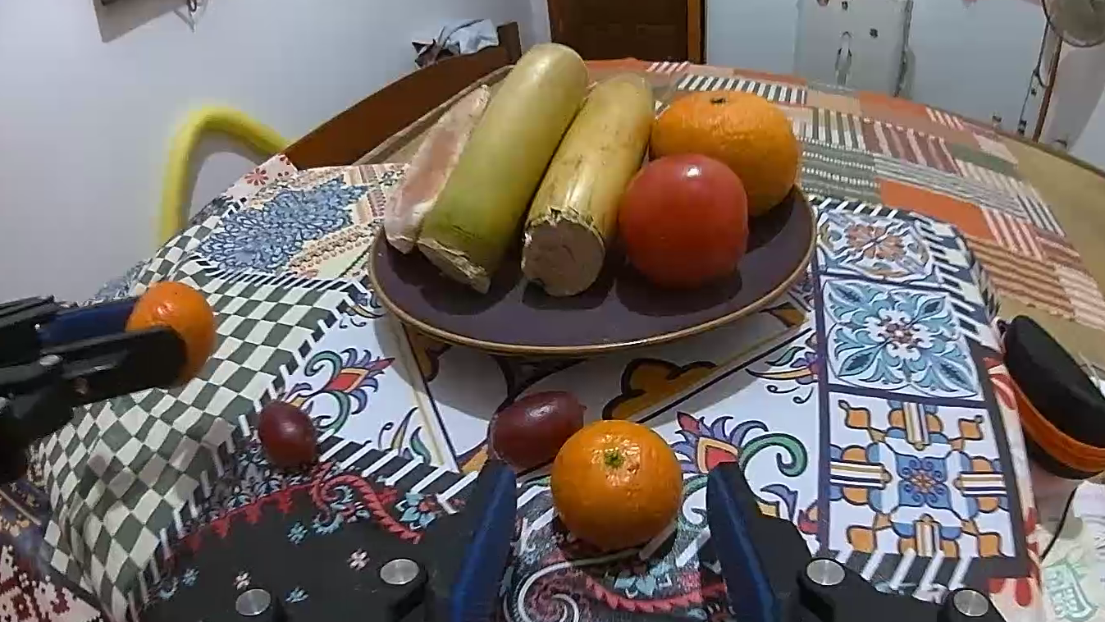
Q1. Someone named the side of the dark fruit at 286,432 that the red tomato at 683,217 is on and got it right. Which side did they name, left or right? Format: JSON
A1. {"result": "right"}

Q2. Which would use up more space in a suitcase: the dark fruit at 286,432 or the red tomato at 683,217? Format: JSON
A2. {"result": "the red tomato"}

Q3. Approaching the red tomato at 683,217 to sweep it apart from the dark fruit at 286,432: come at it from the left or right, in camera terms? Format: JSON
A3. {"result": "left"}

